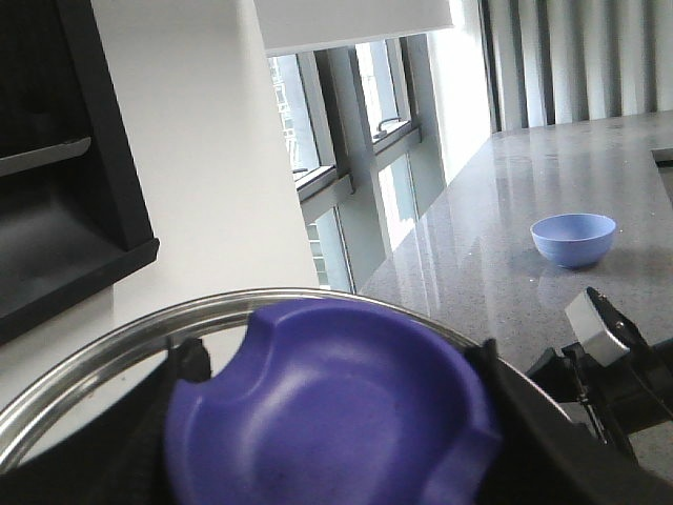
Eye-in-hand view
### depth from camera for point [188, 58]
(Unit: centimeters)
Around 63.6 cm.

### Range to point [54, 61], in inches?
Depth: 16.4 in.

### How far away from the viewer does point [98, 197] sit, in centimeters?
Around 46.3 cm.

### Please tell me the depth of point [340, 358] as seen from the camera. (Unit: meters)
Around 0.102 m.

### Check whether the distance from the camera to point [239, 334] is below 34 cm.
yes

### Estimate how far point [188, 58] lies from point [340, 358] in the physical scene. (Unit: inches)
About 24.1 in.

